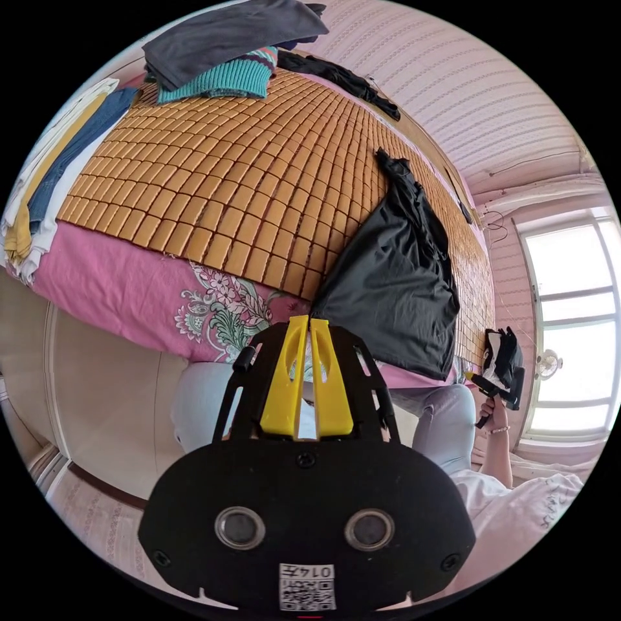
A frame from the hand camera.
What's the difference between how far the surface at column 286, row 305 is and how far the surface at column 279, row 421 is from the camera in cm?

17.3 cm.

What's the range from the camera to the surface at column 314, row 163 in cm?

27.2 cm.

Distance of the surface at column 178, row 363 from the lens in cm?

59.1 cm.

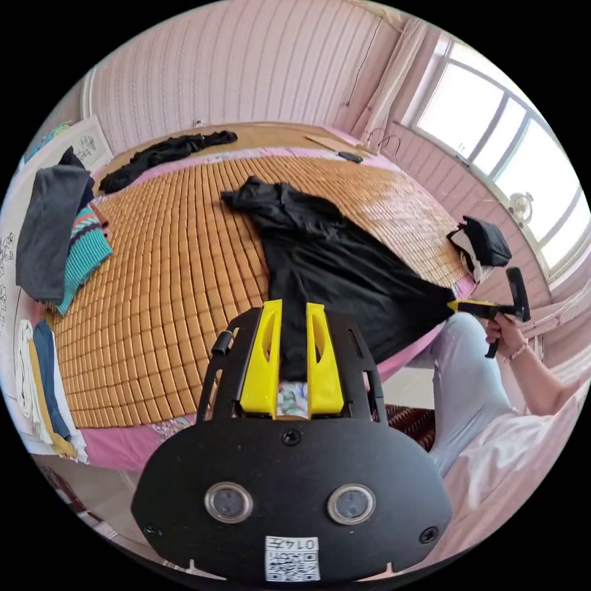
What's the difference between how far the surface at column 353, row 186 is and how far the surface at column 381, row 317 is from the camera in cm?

28.5 cm.

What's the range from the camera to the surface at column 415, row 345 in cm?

37.5 cm.

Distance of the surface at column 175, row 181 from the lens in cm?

48.4 cm.

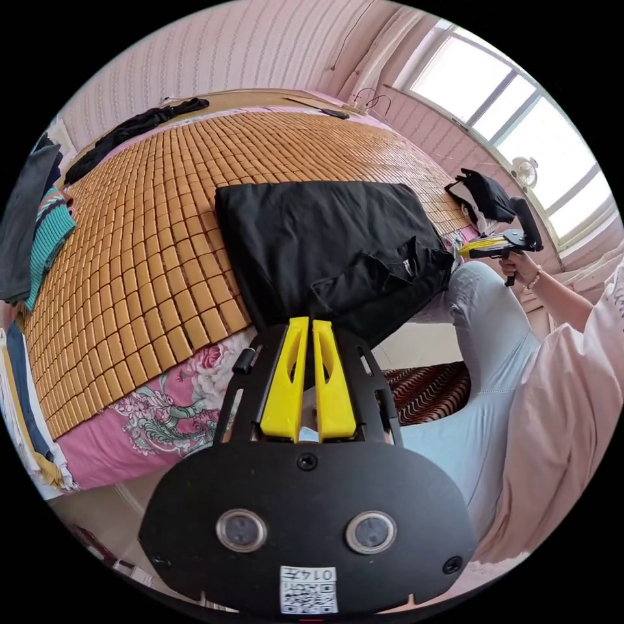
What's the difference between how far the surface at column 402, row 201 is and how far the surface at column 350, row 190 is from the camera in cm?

6.8 cm.

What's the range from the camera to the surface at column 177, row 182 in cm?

25.8 cm.

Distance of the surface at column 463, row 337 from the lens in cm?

34.9 cm.

